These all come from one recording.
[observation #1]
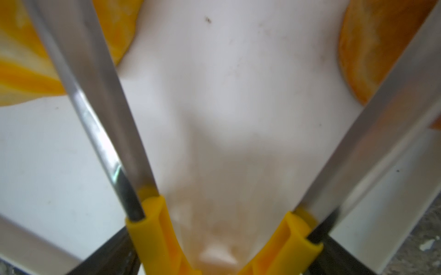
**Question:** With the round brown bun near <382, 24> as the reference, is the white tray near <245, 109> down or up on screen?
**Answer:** Down.

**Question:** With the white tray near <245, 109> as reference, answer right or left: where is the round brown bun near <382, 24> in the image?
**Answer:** Right.

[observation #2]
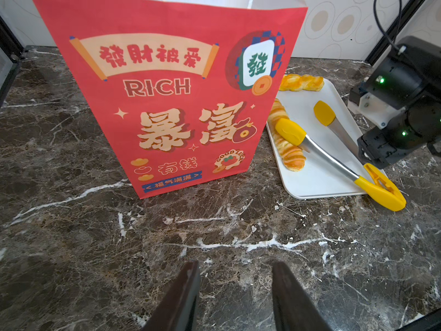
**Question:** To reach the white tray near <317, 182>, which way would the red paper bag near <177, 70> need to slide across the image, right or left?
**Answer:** Right.

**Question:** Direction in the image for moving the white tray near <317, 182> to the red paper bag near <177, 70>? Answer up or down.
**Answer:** Up.

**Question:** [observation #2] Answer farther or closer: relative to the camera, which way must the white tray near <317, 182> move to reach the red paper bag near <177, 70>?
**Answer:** Closer.

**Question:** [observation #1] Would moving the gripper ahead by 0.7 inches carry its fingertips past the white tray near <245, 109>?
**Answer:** No.

